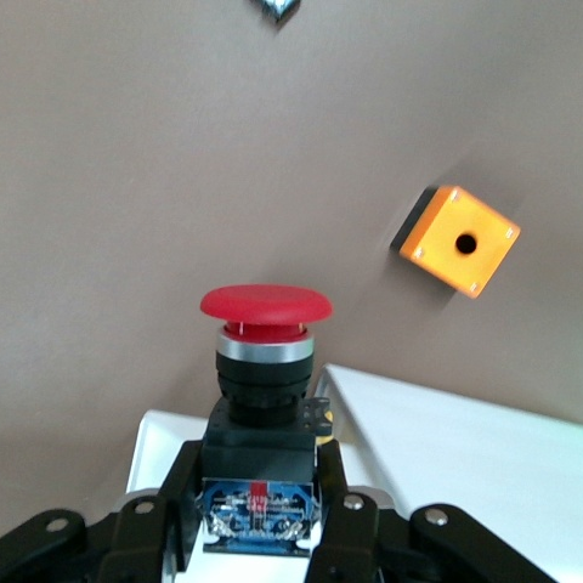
Can the hand, opened 6.2 cm, get around the orange box? Reply YES or NO.
NO
